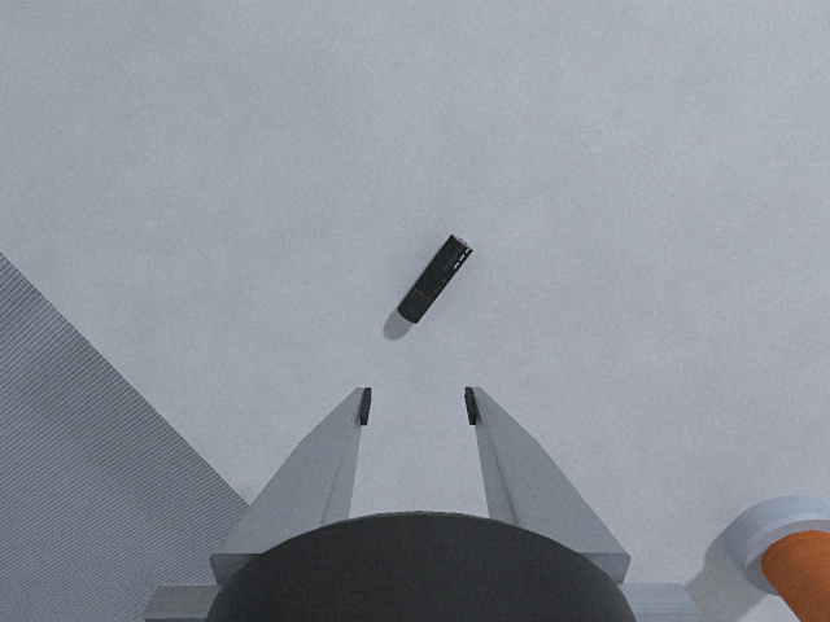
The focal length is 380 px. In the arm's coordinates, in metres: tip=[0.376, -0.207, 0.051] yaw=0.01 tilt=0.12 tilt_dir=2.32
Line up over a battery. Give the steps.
Battery: pixel (435, 279)
Where the gripper would land: (431, 300)
Offset right in the picture ≈ 0.002 m
Offset up in the picture ≈ 0.016 m
Picture right, in the arm's axes = (cos(yaw), sin(yaw)) = (cos(0.01), sin(0.01)) = (1.000, 0.010)
Picture up, in the arm's axes = (-sin(yaw), cos(yaw)) = (-0.010, 1.000)
Move = offset right × picture right + offset up × picture up = 0.002 × (1.000, 0.010) + 0.016 × (-0.010, 1.000) = (0.002, 0.016) m
Goal = tip + move = (0.376, -0.207) + (0.002, 0.016) = (0.378, -0.191) m
Distance to move = √(0.002² + 0.016²) = 0.016 m
Lined up before moving (within 0.02 m)? 0.016 < 0.02, so yes
